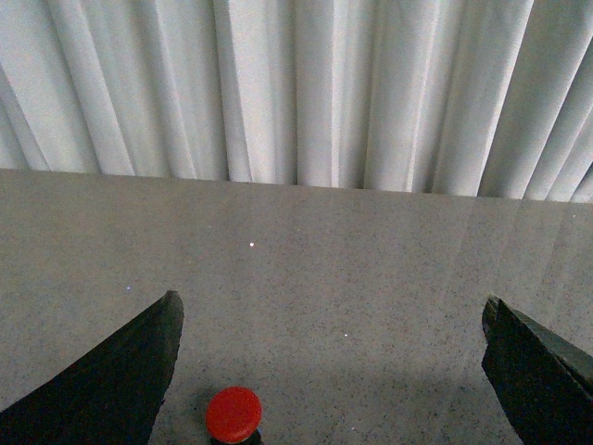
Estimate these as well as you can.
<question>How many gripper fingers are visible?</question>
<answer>There are two gripper fingers visible.</answer>
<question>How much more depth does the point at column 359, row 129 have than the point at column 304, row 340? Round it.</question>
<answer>28 cm</answer>
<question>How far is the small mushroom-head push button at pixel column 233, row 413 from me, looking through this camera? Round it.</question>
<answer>24 cm</answer>
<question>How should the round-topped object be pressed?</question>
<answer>Gently, straight down on its top.</answer>
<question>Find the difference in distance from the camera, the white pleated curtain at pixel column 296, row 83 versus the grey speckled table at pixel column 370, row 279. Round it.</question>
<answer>15 cm</answer>
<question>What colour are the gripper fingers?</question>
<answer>The gripper fingers are black.</answer>
